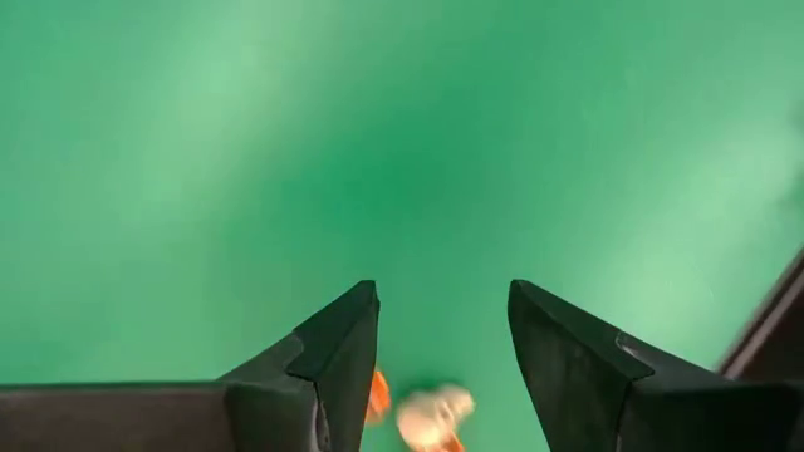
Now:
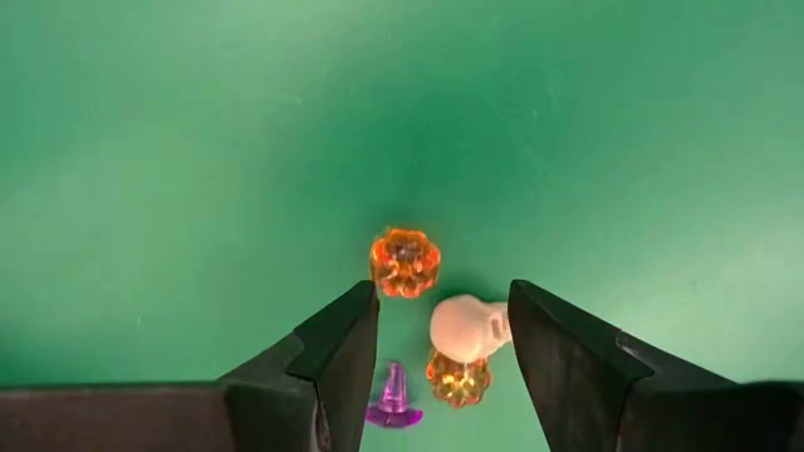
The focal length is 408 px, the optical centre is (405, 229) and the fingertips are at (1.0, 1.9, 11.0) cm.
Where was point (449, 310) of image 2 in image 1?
[406, 417]
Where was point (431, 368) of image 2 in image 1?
out of view
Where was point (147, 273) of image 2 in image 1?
out of view
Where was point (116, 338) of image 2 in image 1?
out of view
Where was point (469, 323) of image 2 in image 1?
[421, 421]
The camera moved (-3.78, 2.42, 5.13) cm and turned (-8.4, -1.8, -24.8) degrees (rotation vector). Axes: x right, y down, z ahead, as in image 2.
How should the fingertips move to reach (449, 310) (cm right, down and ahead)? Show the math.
Same point in image 1: (406, 417)
Lens distortion: small
Corrected for the turn = (406, 417) rotated by (8.4, 1.8, 24.8) degrees = (356, 337)
Disparity in x = 356 − 449 = -93 px
Pixels from centre = 356 − 405 = -49 px
Depth = (focal length × move right − pixels from centre × move ahead) ÷ disparity = (408 × (-3.78) − (-49) × 5.13) ÷ (-93) = (-1542.24 − (-251.37)) ÷ (-93) = -1290.87 ÷ (-93) = 13.9 cm
Right of the camera = (x − centre x) × depth ÷ focal length = (449 − 405) × 13.9 ÷ 408 = 1.5 cm
Down from the camera = (y − centre y) × depth ÷ focal length = (310 − 229) × 13.9 ÷ 408 = 2.8 cm
Offset = (right, down, depth) − fingertips = (1.5, 2.8, 13.9) − (1.0, 1.9, 11.0) = (0.5, 0.9, 2.9) cm
If I closed now, would that point be between the fingertips? no
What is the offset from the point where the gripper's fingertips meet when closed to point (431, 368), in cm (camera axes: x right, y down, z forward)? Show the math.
Same point in image 1: out of view, so can't triangulate
Depth ≈ 14.4 cm
Right of the camera = (x − centre x) × depth ÷ focal length = (431 − 405) × 14.4 ÷ 408 = 0.9 cm
Down from the camera = (y − centre y) × depth ÷ focal length = (368 − 229) × 14.4 ÷ 408 = 4.9 cm
Offset = (right, down, depth) − fingertips = (0.9, 4.9, 14.4) − (1.0, 1.9, 11.0) = (-0.1, 3.0, 3.4) cm
If I closed now, would that point be between the fingertips? no
